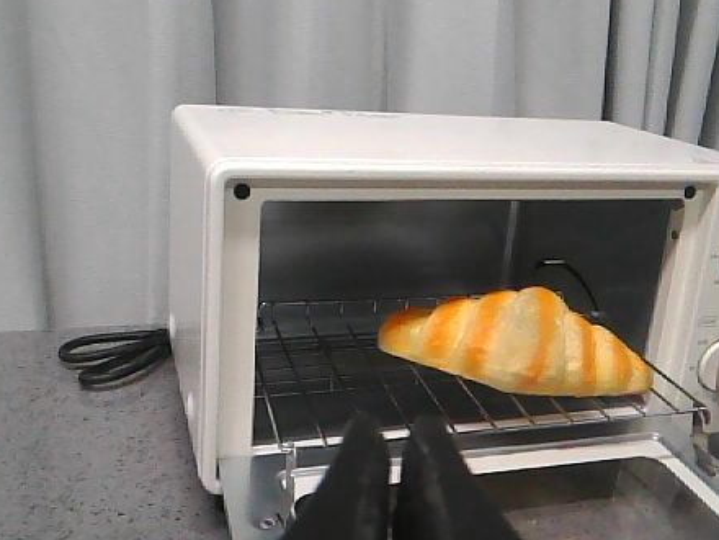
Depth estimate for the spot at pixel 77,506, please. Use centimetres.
46.2
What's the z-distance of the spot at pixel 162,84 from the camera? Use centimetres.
63.6
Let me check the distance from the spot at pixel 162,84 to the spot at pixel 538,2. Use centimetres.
36.5
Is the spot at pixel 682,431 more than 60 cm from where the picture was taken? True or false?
False
